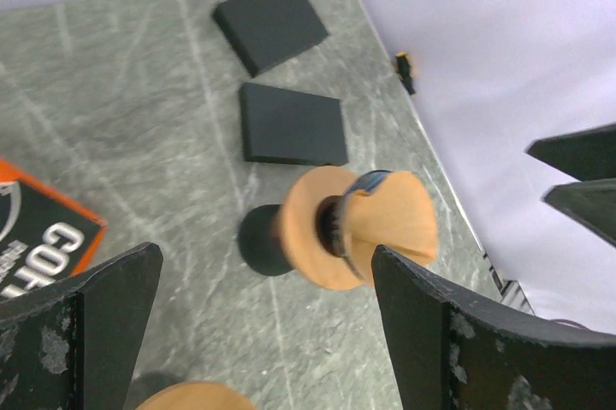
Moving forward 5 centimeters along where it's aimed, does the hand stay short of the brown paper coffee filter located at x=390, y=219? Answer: Yes.
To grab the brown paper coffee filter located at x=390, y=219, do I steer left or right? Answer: right
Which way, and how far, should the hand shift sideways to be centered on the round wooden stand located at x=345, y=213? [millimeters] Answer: 55 right
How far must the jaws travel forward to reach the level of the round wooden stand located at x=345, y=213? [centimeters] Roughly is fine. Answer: 10
